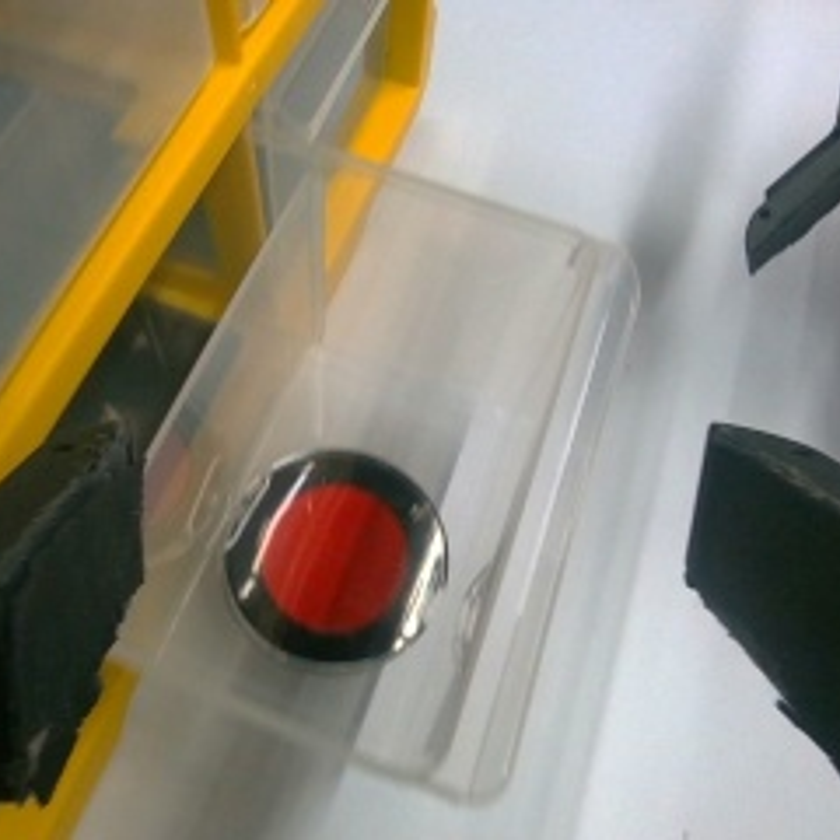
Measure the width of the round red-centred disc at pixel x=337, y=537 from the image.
Roughly 4.0 cm

